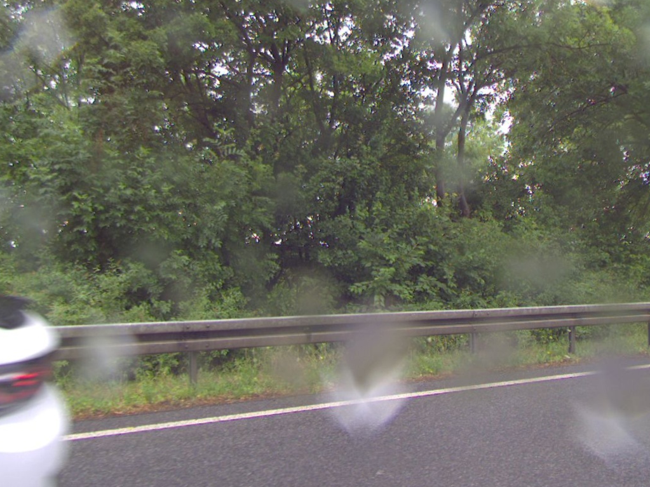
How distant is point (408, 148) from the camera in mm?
13837

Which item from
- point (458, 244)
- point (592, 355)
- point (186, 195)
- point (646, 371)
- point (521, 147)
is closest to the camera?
point (646, 371)

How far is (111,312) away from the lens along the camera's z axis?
83.6 inches

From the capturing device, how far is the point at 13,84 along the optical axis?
495 inches

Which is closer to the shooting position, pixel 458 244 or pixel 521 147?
pixel 458 244

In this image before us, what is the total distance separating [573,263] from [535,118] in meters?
6.21

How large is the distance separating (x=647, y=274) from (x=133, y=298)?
1683 cm

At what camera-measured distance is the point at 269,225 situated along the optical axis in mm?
10143

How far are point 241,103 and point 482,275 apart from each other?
17.7 ft

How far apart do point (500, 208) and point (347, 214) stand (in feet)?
17.9

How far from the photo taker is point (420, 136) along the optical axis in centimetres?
1404

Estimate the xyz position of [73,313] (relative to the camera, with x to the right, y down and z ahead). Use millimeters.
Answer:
(-852, 227, 2095)

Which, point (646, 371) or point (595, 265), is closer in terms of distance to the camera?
point (646, 371)

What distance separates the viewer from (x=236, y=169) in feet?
30.4

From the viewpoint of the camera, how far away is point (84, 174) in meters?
8.64

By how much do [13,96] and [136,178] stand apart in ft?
18.4

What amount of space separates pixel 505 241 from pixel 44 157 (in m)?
8.29

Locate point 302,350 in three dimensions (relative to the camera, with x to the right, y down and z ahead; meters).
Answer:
(-0.35, 1.55, 9.48)

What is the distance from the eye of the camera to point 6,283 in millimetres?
2148

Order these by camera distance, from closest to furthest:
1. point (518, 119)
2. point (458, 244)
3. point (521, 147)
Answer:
1. point (458, 244)
2. point (521, 147)
3. point (518, 119)

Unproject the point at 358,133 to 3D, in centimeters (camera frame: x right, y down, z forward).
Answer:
(61, -197, 1168)

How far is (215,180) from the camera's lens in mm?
9210

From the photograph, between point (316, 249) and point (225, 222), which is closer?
point (225, 222)
